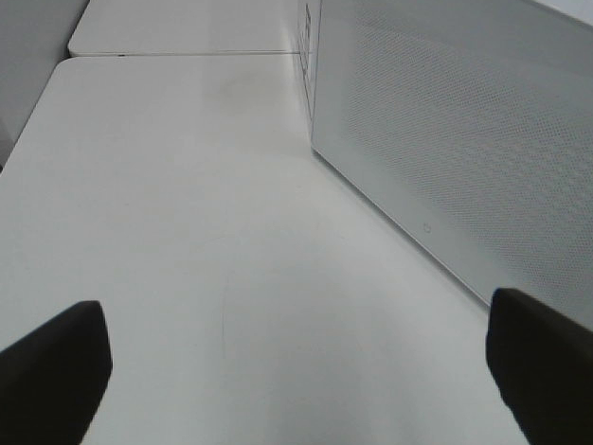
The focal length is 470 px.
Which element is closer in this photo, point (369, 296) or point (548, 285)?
point (548, 285)

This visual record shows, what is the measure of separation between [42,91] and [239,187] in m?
0.327

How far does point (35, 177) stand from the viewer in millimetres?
519

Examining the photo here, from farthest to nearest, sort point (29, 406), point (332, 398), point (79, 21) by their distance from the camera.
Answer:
point (79, 21) > point (332, 398) > point (29, 406)

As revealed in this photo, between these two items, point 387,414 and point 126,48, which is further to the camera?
point 126,48

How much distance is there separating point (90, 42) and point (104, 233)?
382 mm

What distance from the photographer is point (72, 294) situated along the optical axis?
42.6 centimetres

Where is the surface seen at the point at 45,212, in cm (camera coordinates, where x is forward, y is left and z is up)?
(48.8, 26.0, 1.1)

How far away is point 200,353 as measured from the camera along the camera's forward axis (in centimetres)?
39.3

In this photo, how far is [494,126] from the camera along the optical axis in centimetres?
32.7

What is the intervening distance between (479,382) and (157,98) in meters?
0.499

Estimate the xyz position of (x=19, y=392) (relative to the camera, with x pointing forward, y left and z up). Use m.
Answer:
(0.086, 0.050, -0.030)

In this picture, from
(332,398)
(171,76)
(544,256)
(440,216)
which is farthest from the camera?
(171,76)

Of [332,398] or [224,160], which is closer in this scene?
[332,398]

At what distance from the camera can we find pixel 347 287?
0.437 m

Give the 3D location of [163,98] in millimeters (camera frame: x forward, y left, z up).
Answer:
(617, 177, 165)

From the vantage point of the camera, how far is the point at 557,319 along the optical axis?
3.96 inches

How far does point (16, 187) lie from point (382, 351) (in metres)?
0.417

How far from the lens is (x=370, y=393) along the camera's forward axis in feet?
1.234

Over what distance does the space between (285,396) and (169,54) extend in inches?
20.78

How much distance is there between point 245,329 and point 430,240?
0.621ft

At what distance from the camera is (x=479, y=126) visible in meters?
0.337

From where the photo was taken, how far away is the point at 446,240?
16.68 inches
